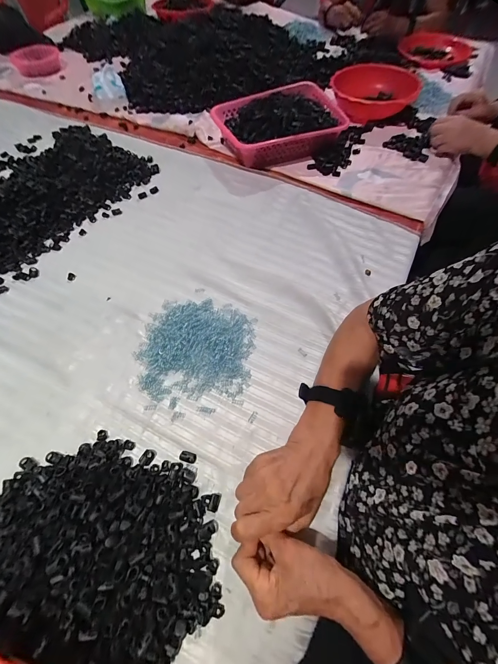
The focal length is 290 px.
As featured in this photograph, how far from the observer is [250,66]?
2.896 feet

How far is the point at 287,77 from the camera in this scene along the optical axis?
94.3 centimetres

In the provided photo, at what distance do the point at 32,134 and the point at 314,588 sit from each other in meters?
1.158

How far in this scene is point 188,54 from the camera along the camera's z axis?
918mm

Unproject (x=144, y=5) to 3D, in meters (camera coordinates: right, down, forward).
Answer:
(-0.479, -1.490, 1.330)

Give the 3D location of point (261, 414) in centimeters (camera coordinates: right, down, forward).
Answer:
(1.7, 11.9, 41.8)

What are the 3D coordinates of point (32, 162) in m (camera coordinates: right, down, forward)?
(-0.521, -0.408, 0.700)

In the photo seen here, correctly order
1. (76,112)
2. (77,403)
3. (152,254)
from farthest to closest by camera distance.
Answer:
1. (76,112)
2. (152,254)
3. (77,403)

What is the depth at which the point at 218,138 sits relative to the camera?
79.9 centimetres

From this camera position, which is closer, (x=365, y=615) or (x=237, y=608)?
(x=365, y=615)

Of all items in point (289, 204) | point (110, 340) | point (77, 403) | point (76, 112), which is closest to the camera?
point (77, 403)

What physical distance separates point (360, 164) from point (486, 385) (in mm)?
727

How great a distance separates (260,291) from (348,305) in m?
0.159

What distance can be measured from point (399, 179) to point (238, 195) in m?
0.403

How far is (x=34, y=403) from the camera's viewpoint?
430 mm

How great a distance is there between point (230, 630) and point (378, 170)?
0.923 m

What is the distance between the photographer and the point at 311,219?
0.635 metres

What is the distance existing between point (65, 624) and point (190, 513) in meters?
0.147

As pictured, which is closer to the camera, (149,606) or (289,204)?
(149,606)

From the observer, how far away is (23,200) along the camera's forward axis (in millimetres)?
594

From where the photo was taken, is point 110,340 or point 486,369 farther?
point 110,340

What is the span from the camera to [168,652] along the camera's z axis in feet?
0.950

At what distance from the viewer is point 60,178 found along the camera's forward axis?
0.651 metres
